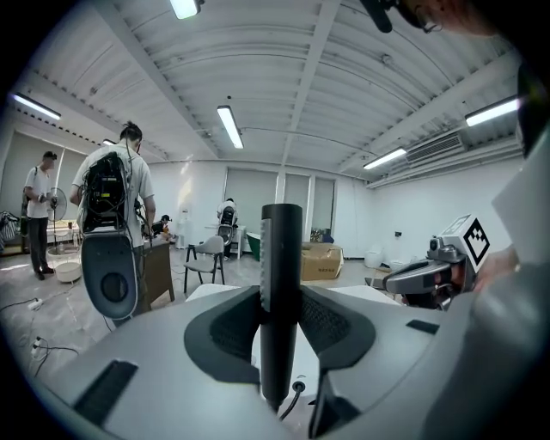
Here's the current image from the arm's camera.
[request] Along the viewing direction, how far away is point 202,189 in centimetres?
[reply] 329 centimeters
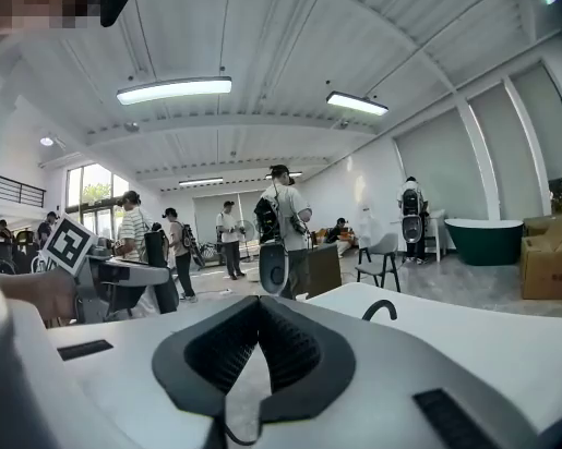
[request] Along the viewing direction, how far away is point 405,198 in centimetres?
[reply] 243 centimeters
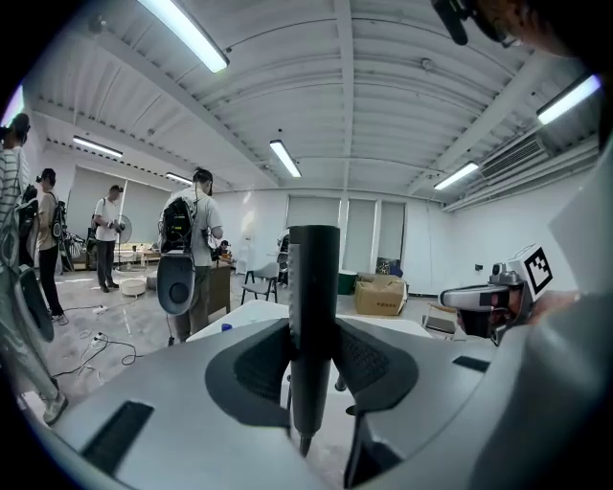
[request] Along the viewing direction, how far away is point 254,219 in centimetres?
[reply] 410 centimeters
